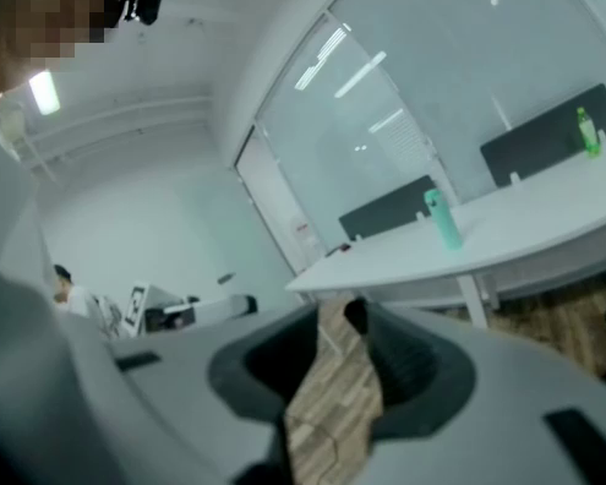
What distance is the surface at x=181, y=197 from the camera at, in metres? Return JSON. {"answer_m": 2.225}
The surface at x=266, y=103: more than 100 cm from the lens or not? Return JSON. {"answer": true}
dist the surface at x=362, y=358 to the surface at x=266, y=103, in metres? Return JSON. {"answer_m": 2.482}
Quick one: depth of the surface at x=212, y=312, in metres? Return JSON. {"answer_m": 0.190}
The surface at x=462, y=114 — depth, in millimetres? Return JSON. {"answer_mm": 575}
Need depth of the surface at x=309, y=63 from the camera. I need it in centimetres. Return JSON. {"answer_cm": 104.6}
